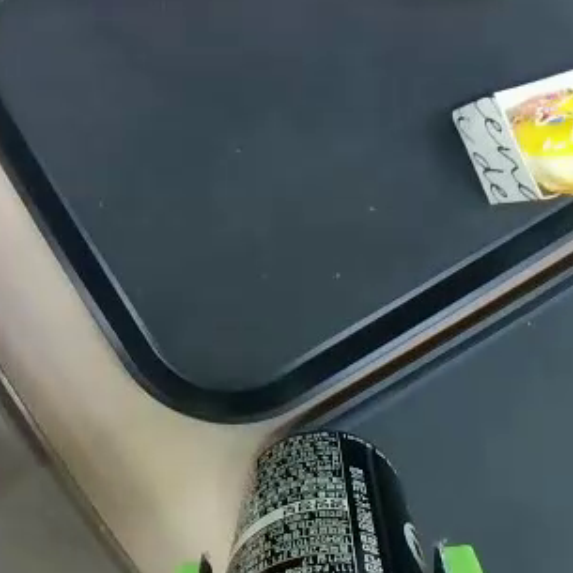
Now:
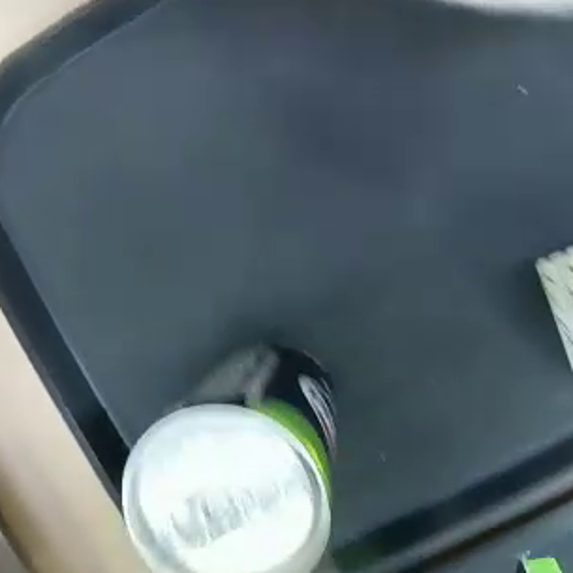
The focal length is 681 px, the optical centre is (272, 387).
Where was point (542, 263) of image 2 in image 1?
[457, 110]
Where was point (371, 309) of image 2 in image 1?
[322, 148]
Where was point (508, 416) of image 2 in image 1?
[439, 236]
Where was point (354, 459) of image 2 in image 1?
[314, 278]
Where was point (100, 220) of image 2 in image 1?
[88, 83]
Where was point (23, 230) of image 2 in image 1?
[16, 94]
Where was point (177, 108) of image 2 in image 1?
out of view
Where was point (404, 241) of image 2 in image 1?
[346, 94]
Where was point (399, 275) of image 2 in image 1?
[343, 121]
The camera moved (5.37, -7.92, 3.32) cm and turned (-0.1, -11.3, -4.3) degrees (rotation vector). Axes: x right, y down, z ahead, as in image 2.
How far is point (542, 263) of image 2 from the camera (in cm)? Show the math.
Same point in image 1: (457, 110)
Lens distortion: too large to triangulate
Depth ≈ 25.4 cm
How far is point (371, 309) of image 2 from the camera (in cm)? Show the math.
Same point in image 1: (322, 148)
Lens distortion: too large to triangulate
Depth ≈ 26.8 cm
